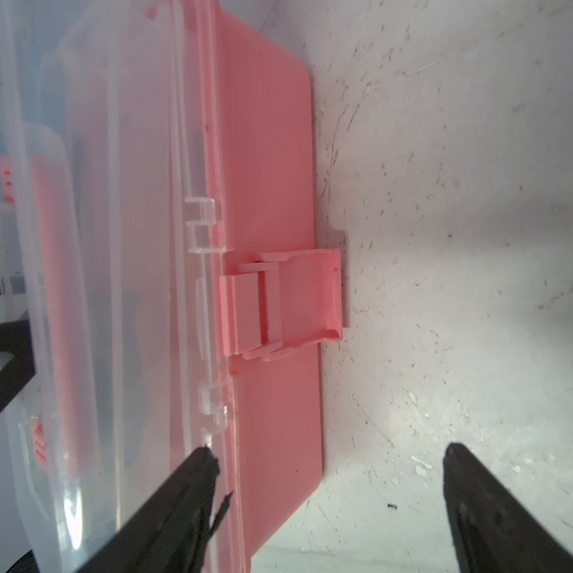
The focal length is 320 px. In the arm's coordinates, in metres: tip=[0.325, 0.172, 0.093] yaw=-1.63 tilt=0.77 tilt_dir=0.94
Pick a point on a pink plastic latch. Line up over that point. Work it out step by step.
Pink plastic latch: pixel (281, 295)
Where the gripper would land: (431, 381)
Gap right in the image ≈ -0.059 m
Gap up in the image ≈ 0.039 m
Image right, in the arm's axes = (cos(yaw), sin(yaw)) = (cos(-1.63), sin(-1.63)) = (-0.059, -0.998)
Image up, in the arm's axes = (-sin(yaw), cos(yaw)) = (0.998, -0.059)
Move = gap right × image right + gap up × image up = -0.059 × (-0.059, -0.998) + 0.039 × (0.998, -0.059) = (0.042, 0.057) m
Goal = tip + move = (0.325, 0.172) + (0.042, 0.057) = (0.367, 0.229) m
Distance to move = √(0.042² + 0.057²) = 0.071 m
Already lined up (within 0.02 m)? 0.071 ≥ 0.02, so no
